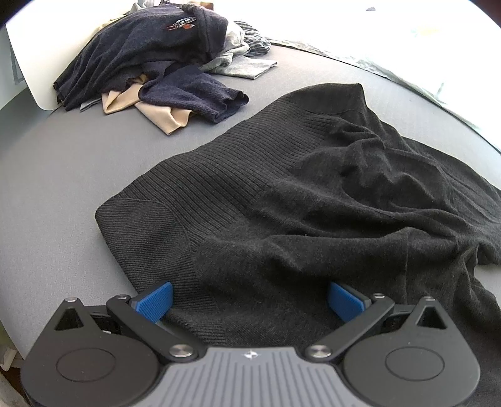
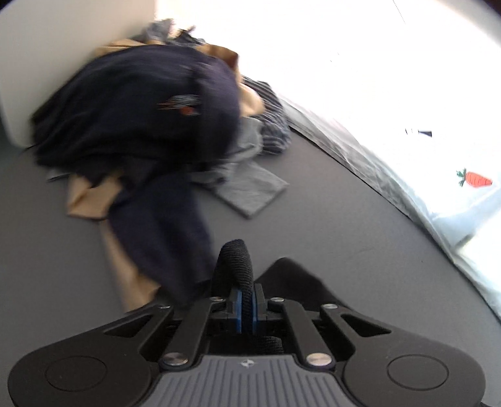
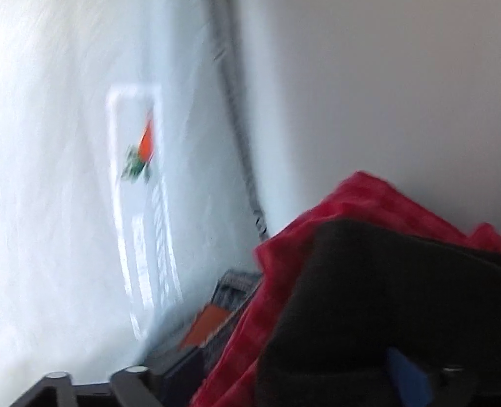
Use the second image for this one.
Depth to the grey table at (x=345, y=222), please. 35.1 centimeters
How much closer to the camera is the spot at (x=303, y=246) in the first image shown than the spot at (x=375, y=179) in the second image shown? 28.6 centimeters
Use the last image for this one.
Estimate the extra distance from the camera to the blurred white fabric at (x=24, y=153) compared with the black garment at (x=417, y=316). 10.9 centimeters
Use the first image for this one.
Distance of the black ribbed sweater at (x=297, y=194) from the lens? 17.4 centimeters
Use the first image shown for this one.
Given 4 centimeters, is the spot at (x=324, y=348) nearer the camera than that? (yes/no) No
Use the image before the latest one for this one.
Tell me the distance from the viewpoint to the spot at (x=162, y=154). 29.7 centimeters
